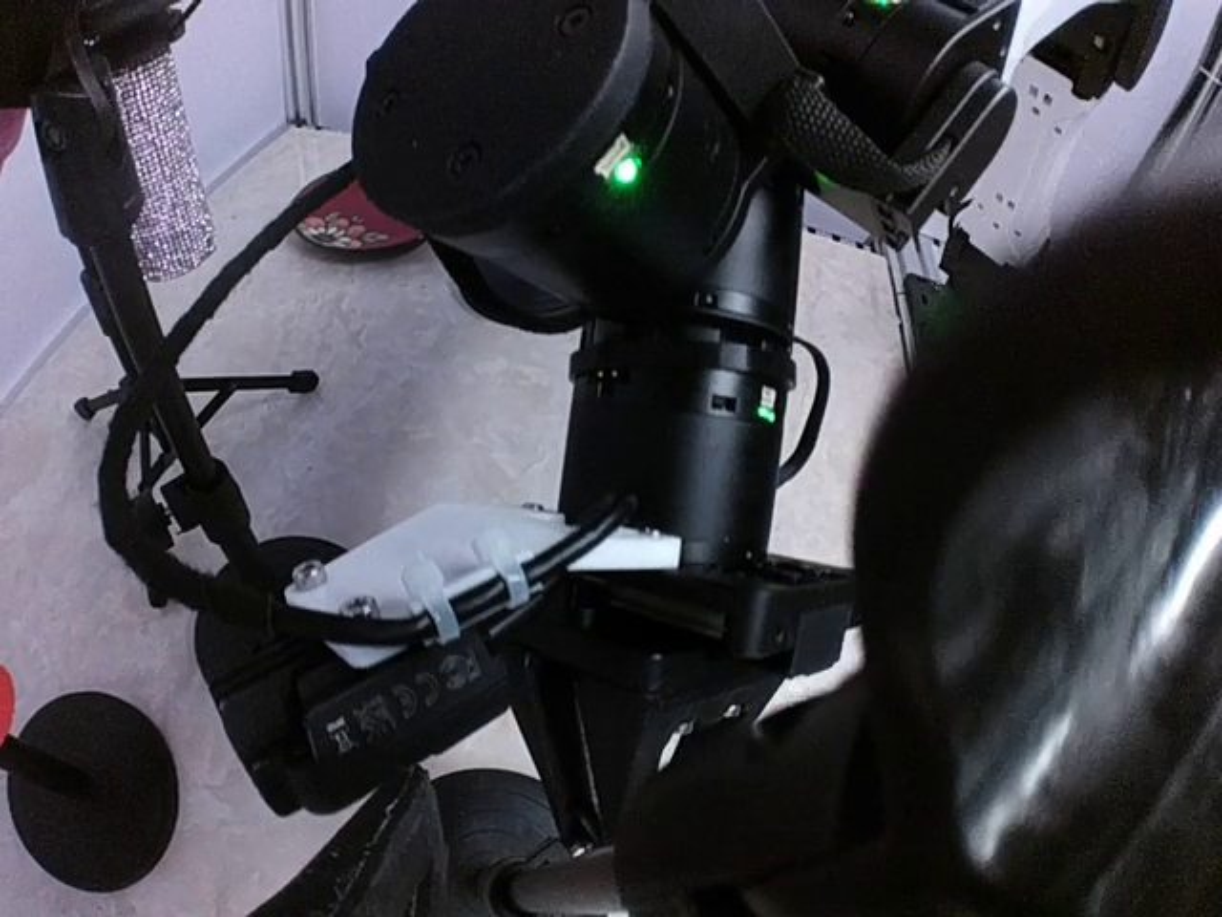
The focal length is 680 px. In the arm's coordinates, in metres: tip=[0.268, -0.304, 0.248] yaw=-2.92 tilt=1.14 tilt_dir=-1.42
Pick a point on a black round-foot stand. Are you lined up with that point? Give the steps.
Black round-foot stand: at (90, 763)
Spot straight below the gripper: (548, 879)
Error right in the picture ≈ -0.241 m
Error up in the picture ≈ 0.017 m
Picture right, in the arm's axes = (cos(yaw), sin(yaw)) = (cos(-2.92), sin(-2.92)) = (-0.976, -0.220)
Picture up, in the arm's axes = (-sin(yaw), cos(yaw)) = (0.220, -0.976)
Move = error right × picture right + error up × picture up = -0.241 × (-0.976, -0.220) + 0.017 × (0.220, -0.976) = (0.239, 0.036) m
Target = tip + move = (0.268, -0.304) + (0.239, 0.036) = (0.507, -0.268) m
Length of the move = √(0.239² + 0.036²) = 0.242 m
Lined up (within 0.02 m)? 0.242 ≥ 0.02, so no
